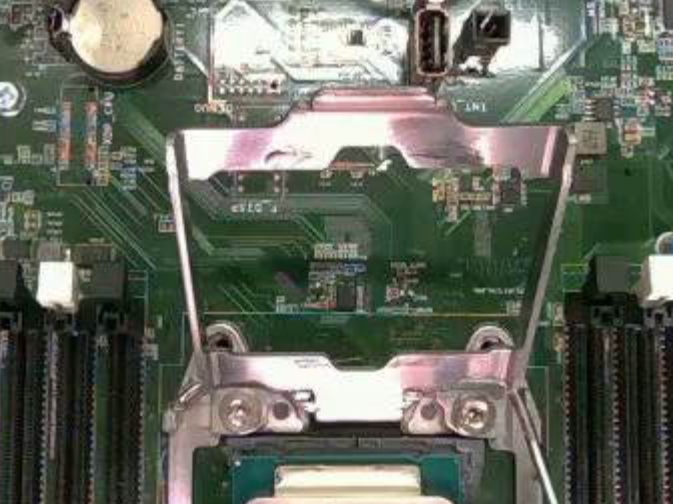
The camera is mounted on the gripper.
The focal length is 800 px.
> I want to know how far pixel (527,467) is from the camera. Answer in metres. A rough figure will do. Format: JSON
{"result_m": 0.16}
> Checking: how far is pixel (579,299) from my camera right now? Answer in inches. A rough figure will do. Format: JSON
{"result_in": 7}
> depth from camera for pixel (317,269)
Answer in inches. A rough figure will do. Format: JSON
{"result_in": 7}
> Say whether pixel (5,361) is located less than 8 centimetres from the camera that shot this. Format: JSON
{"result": false}
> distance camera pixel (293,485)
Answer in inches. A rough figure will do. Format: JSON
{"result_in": 6}
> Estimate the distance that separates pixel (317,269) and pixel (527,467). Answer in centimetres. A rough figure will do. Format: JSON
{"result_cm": 6}
